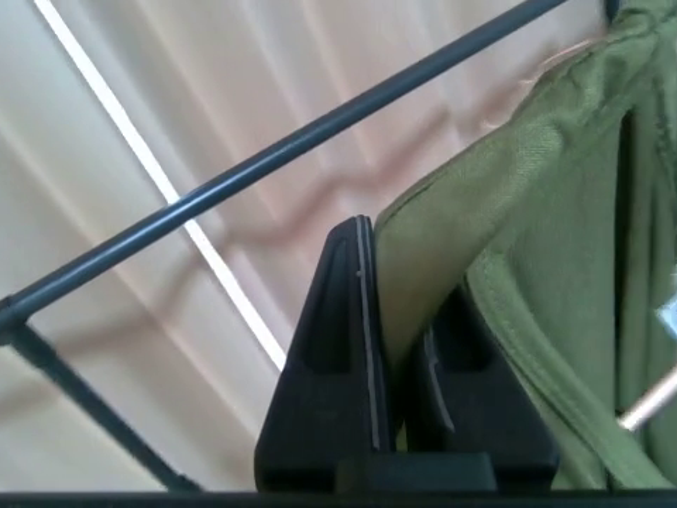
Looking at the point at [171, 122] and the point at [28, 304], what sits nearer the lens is the point at [28, 304].
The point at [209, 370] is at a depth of 65.8 centimetres.
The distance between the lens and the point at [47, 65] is 44.4 centimetres.
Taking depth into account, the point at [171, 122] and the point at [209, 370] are 34.8 centimetres apart.
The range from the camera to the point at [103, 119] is 48.2 centimetres.
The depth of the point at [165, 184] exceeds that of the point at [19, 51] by 9.8 centimetres.
